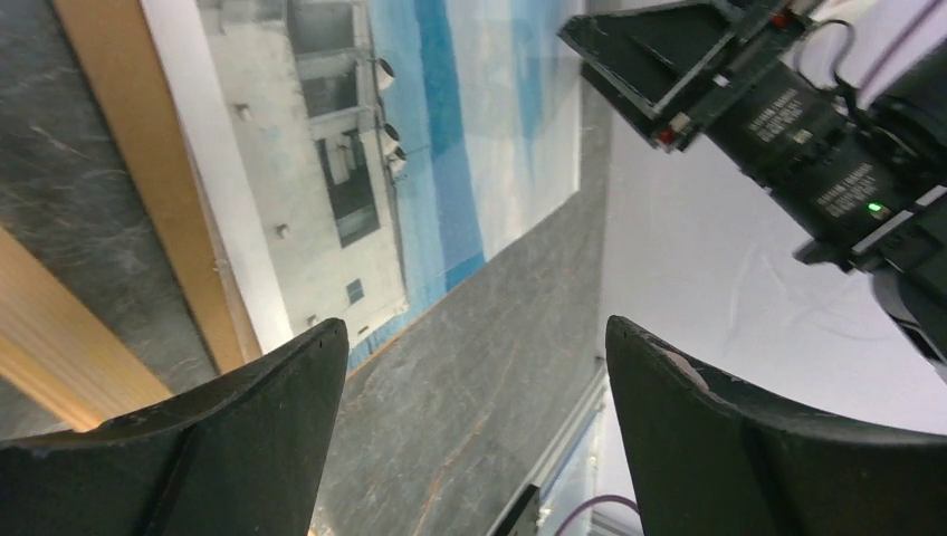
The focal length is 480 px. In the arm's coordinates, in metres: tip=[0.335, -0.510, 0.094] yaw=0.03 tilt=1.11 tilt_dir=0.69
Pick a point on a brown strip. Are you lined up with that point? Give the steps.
Brown strip: at (106, 27)
Where the gripper would land if lowered straight down: (313, 288)
Error right in the image ≈ -0.053 m
Error up in the image ≈ 0.085 m
Image right, in the arm's axes = (cos(yaw), sin(yaw)) = (cos(0.03), sin(0.03)) = (1.000, 0.030)
Image up, in the arm's axes = (-sin(yaw), cos(yaw)) = (-0.030, 1.000)
Move = error right × image right + error up × image up = -0.053 × (1.000, 0.030) + 0.085 × (-0.030, 1.000) = (-0.056, 0.083) m
New position = tip + move = (0.335, -0.510) + (-0.056, 0.083) = (0.279, -0.427) m
Distance to move = √((-0.056)² + 0.083²) = 0.100 m
Lined up (within 0.02 m)? 0.100 ≥ 0.02, so no
